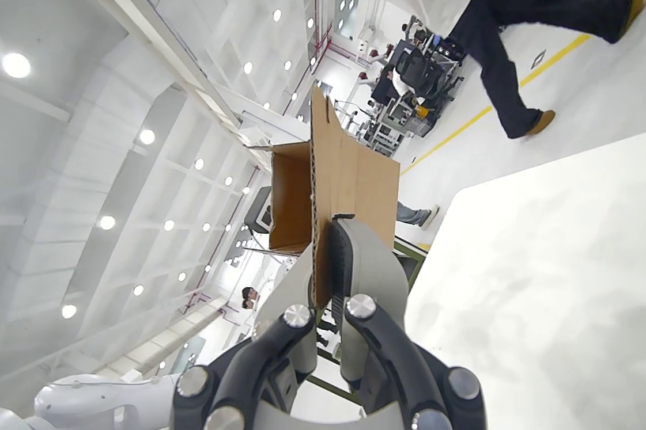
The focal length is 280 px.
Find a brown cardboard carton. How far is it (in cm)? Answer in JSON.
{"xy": [323, 177], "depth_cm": 11.3}
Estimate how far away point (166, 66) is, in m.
3.65
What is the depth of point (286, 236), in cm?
21.5
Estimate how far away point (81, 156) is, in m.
3.33
